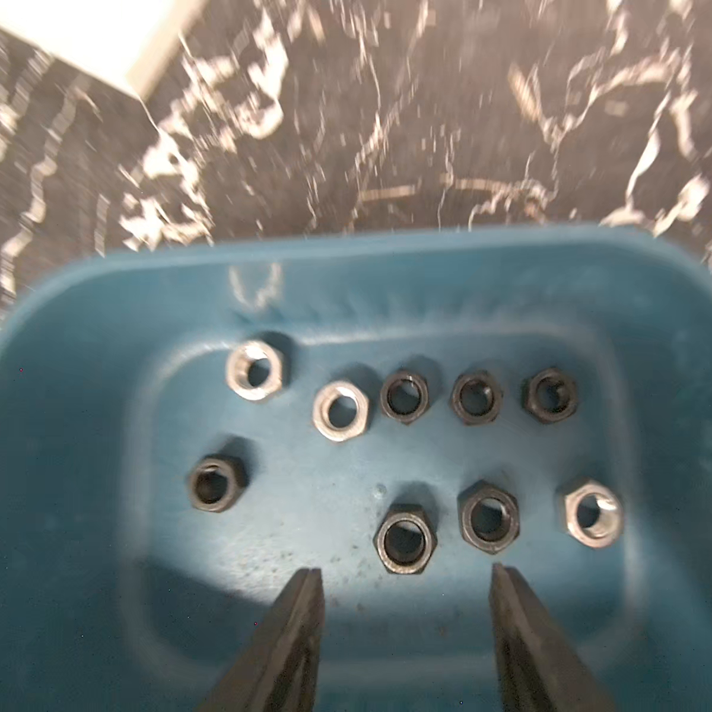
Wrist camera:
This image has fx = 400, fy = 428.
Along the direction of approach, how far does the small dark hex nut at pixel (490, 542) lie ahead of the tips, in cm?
5.2
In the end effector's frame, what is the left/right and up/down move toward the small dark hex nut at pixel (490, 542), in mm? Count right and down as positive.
[32, 46]
